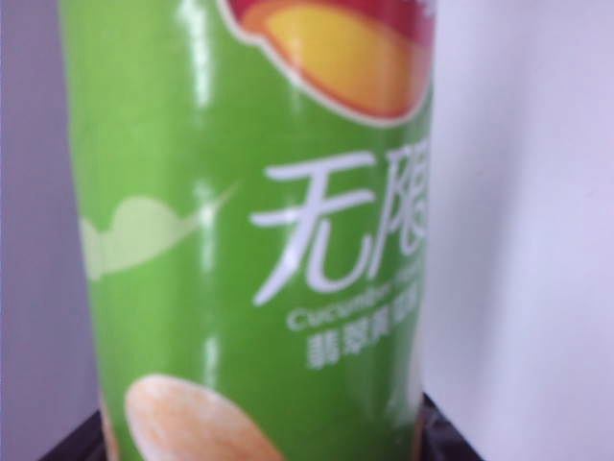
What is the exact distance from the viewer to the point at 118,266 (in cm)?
6.8

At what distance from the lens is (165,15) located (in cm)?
6.2

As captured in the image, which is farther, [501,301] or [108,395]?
[501,301]

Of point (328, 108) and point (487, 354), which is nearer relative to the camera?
point (328, 108)

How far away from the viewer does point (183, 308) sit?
0.214 ft

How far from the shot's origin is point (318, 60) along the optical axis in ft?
0.201

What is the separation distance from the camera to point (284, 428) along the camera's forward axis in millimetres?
67

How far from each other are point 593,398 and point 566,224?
0.322 ft

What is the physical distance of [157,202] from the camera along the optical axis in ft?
0.212

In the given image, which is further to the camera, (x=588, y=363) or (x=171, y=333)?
(x=588, y=363)

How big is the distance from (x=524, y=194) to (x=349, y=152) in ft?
0.805

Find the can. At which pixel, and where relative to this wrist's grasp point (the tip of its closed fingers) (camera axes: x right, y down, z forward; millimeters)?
(249, 240), offset (0, -37, -31)

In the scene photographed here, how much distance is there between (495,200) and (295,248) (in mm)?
250

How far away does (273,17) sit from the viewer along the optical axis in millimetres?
59

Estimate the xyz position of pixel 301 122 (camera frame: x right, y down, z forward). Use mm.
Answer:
(-2, -16, 63)

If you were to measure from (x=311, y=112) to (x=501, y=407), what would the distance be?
256mm

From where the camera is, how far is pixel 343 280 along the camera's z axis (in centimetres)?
6.8

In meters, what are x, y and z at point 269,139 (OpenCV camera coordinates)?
(-0.007, -0.013, 0.063)
